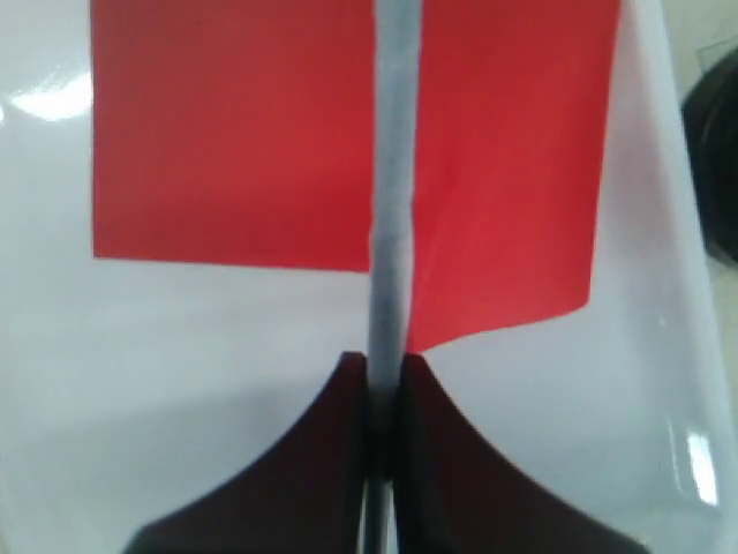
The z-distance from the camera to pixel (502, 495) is 6.8 cm.
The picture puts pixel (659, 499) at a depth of 17.7 cm.
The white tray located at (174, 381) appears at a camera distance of 16.2 cm.
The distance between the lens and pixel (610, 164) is 15.7 cm.
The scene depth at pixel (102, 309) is 15.7 cm.
